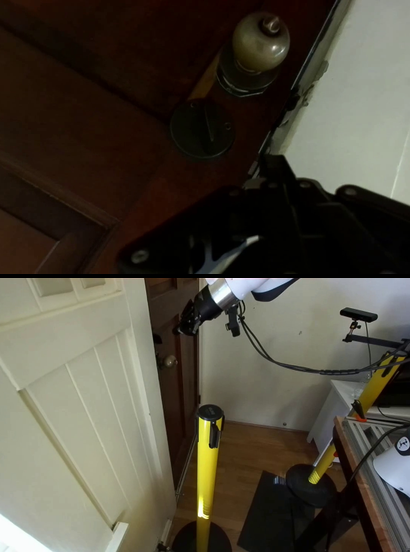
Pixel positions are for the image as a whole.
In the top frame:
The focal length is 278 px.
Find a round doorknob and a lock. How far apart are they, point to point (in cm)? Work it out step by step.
Round doorknob: at (260, 44), depth ~ 24.0 cm
Lock: at (196, 133), depth ~ 26.4 cm
Gap across the image ~ 9.6 cm
Depth gap = 26.4 - 24.0 = 2.4 cm
Straight-line distance = sqrt(gap across the image**2 + depth gap**2) = sqrt(9.6**2 + 2.4**2) = 9.9 cm
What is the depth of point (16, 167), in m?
0.235
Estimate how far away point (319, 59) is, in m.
0.320
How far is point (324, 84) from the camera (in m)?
0.288
